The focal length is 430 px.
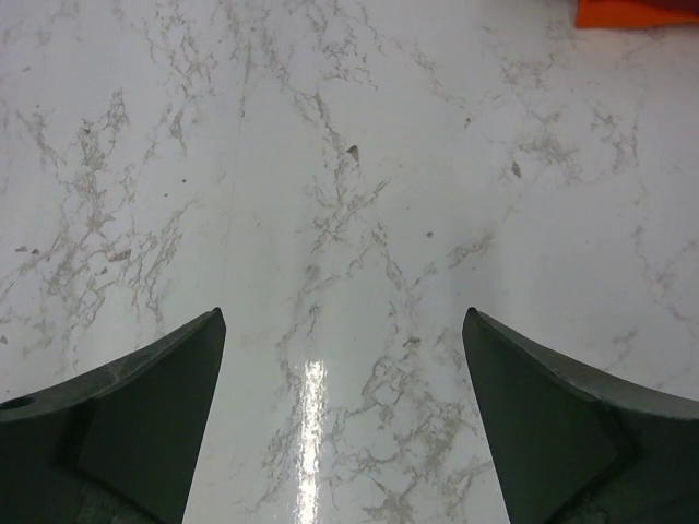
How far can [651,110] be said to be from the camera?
0.992ft

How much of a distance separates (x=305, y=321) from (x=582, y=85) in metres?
0.278

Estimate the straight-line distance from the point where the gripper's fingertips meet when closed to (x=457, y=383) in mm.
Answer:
178

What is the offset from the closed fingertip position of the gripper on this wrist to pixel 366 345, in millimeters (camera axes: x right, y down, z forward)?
(16, 41, 170)

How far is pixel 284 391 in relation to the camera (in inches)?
12.88

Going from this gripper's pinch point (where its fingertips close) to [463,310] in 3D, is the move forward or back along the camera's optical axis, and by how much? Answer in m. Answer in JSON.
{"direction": "forward", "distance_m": 0.157}

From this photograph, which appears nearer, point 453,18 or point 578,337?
point 578,337

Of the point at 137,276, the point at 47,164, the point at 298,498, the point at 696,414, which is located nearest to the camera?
the point at 696,414

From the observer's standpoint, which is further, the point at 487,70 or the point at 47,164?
the point at 47,164

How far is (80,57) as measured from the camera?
1.569 feet

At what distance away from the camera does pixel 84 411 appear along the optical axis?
2.84 inches

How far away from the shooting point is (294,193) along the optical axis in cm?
36.4

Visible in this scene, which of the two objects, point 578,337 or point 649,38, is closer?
point 578,337

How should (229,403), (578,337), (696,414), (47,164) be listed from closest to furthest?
(696,414), (578,337), (229,403), (47,164)

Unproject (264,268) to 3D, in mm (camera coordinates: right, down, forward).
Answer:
(-69, 4, 356)

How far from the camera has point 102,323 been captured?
1.269ft

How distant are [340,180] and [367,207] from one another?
3.5cm

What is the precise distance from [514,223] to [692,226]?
0.111 meters

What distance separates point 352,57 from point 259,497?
0.371 metres

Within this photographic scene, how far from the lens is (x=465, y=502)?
27.8 centimetres

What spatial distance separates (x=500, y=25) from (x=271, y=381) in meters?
0.343

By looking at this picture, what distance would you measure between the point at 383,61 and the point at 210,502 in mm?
387

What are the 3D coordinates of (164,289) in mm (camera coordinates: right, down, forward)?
(-162, 24, 377)

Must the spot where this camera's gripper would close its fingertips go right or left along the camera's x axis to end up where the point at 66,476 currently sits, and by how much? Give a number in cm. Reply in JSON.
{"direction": "left", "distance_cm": 4.3}

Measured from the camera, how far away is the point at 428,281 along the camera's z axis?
0.317 metres

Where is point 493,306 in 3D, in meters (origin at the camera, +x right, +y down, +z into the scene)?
(0.103, 0.030, 0.301)

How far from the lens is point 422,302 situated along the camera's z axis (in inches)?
12.39
